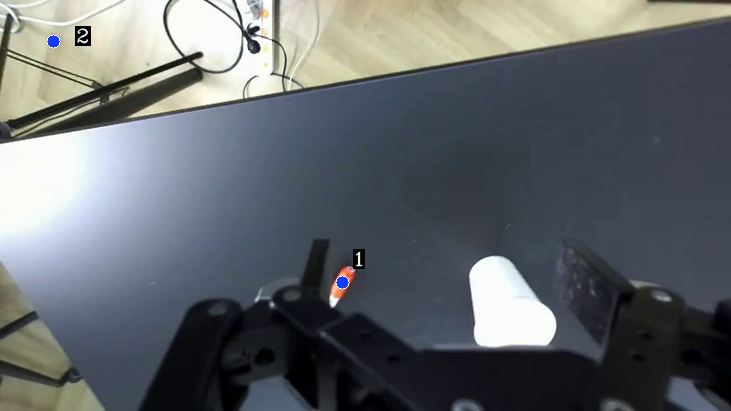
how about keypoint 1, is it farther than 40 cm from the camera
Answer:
Yes
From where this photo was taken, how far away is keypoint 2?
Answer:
125.2 cm
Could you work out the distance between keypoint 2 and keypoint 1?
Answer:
128.3 cm
